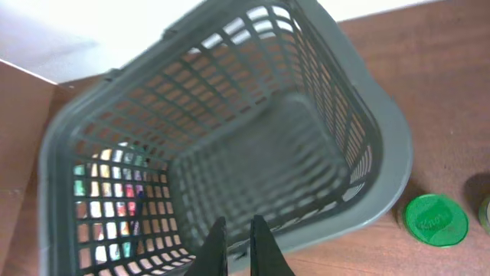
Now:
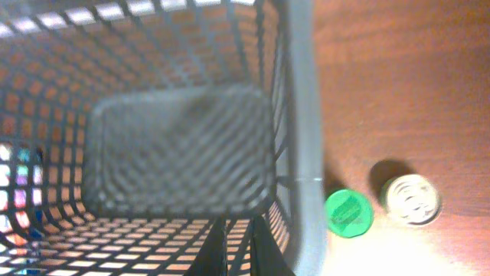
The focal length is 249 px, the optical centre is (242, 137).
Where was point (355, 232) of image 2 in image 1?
[446, 241]
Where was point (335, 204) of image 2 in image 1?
[420, 209]
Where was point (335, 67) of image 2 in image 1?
[420, 76]
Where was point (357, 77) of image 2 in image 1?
[447, 85]
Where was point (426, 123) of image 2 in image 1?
out of view
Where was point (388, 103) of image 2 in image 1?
[488, 112]
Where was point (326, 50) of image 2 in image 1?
[409, 60]
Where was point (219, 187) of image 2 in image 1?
[295, 187]
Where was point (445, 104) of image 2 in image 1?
out of view
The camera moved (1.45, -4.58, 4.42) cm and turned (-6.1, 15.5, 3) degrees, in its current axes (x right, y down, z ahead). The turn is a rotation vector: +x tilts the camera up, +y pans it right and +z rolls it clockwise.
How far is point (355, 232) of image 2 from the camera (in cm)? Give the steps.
Match in image 1: (446, 241)
Lens distortion: small
Without the rotation = (446, 241) rotated by (6.1, -15.5, -3) degrees = (351, 191)
Parallax in y = 191 - 232 = -41 px
Pixels from centre = 191 - 137 = 54 px
Depth = (focal length · move down - pixels from centre · move ahead) / parallax = (249 · (-4.58) - 54 · 4.42) / (-41) = (-1140.42 - 238.68) / (-41) = -1379.1 / (-41) = 33.6 cm
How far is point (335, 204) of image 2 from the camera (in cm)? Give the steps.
Match in image 1: (420, 209)
Lens distortion: small
Without the rotation = (420, 209) rotated by (6.1, -15.5, -3) degrees = (333, 167)
Parallax in y = 167 - 204 = -37 px
Pixels from centre = 167 - 137 = 30 px
Depth = (focal length · move down - pixels from centre · move ahead) / parallax = (249 · (-4.58) - 30 · 4.42) / (-37) = (-1140.42 - 132.6) / (-37) = -1273.02 / (-37) = 34.4 cm
